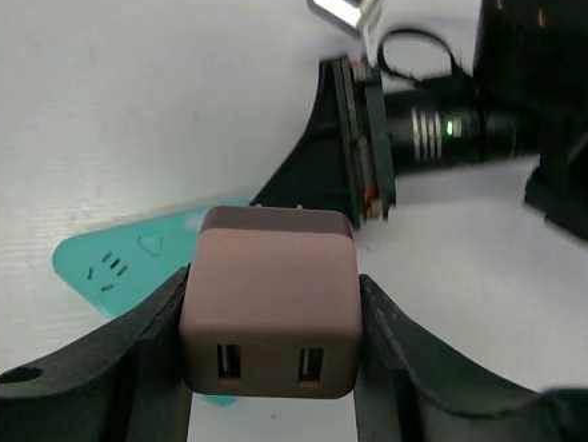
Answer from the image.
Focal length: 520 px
the spot at pixel (563,241) distance from viewpoint: 454 mm.
less depth (the plug seen at (270,298) vs the spot at pixel (20,110)): The plug seen at (270,298).
the spot at pixel (399,429) camera range: 74 mm.
larger camera distance the spot at pixel (347,62) or the spot at pixel (422,422): The spot at pixel (347,62).
distance to the spot at pixel (6,342) minus distance to the spot at pixel (275,237): 212 mm.
the plug seen at (270,298)–the spot at pixel (422,422) distance: 56 mm.
straight-line distance the spot at pixel (563,241) to the spot at pixel (275,237): 407 mm.
direct distance the spot at pixel (399,429)–the spot at pixel (20,110): 365 mm.
